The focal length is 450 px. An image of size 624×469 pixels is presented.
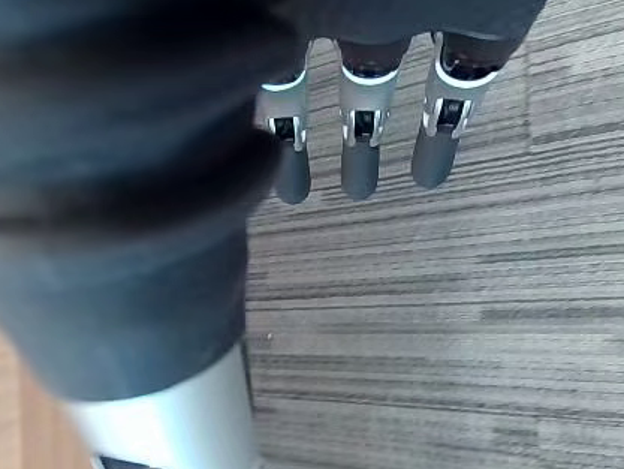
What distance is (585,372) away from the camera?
0.510 metres

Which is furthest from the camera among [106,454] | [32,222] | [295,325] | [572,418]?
[295,325]

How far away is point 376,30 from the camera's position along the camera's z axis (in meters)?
0.081

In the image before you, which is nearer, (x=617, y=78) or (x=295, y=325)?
(x=617, y=78)

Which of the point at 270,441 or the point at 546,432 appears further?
the point at 270,441

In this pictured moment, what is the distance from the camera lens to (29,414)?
852 mm

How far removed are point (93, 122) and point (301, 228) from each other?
65.7cm

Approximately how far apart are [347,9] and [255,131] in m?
0.026

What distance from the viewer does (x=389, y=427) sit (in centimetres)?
60.5

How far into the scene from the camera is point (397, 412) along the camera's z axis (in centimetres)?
60.2

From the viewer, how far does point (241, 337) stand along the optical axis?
71 millimetres

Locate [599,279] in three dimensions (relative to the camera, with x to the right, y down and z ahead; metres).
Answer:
(0.321, 0.051, 0.515)

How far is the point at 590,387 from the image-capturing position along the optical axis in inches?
19.92

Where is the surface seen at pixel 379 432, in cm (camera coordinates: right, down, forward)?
(9.4, 27.6, 61.0)

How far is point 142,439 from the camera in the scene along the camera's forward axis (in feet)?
0.215

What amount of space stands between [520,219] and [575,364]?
18.1 centimetres

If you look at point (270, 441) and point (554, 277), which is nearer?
point (554, 277)

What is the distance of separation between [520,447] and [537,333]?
5.54 inches

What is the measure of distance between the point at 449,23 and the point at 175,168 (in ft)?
0.191

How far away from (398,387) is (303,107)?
532 millimetres

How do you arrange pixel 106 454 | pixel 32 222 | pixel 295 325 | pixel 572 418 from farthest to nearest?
1. pixel 295 325
2. pixel 572 418
3. pixel 106 454
4. pixel 32 222

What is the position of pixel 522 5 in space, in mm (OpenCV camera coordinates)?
(36, -39, 84)

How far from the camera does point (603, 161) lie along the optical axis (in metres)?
0.527
